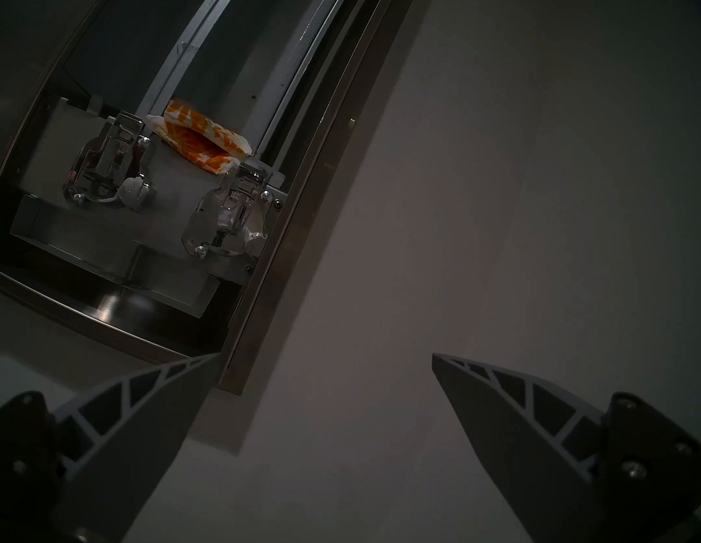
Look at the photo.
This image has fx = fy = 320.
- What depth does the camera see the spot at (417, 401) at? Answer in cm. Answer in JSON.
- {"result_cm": 40.0}
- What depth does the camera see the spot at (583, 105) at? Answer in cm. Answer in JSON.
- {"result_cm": 41.8}
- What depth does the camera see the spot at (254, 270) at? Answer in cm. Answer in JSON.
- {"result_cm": 29.2}
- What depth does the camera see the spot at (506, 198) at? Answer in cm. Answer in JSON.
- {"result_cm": 42.9}
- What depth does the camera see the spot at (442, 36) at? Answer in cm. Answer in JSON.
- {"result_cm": 39.9}
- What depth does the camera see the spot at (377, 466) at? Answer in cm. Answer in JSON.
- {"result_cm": 38.8}
